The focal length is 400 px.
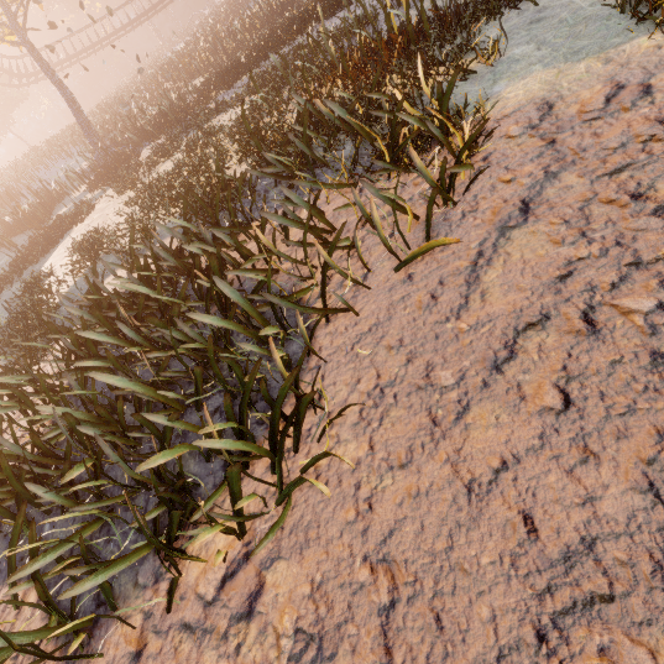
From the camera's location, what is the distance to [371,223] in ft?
12.4

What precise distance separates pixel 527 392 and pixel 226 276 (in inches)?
151

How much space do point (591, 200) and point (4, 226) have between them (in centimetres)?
2137

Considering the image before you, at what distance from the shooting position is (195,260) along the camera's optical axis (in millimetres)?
4636

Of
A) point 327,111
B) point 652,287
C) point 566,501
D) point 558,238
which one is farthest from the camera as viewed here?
point 327,111

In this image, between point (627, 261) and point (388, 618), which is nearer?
point (388, 618)

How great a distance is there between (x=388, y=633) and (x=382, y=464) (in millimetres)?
802

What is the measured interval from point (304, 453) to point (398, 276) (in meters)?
1.67

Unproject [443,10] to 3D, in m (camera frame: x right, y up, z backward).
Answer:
(1.89, 5.54, -6.91)

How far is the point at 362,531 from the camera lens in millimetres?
2163

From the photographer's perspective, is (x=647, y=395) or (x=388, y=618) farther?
(x=647, y=395)

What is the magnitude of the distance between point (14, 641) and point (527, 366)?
346 cm

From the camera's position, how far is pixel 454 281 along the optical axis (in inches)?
122

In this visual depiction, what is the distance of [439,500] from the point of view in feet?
6.83

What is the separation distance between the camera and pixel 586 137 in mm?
3585

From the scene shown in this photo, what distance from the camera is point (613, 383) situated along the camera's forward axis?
2.12 m

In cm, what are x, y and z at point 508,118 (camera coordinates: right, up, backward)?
(187, 228, -432)

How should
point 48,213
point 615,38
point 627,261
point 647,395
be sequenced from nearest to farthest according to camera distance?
point 647,395, point 627,261, point 615,38, point 48,213

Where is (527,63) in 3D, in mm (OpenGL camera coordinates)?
(2330, 3224, -4875)

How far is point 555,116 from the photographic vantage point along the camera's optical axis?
157 inches

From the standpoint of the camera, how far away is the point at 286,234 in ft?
15.5

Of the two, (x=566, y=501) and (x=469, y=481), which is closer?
(x=566, y=501)

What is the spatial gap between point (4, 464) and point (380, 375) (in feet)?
11.4
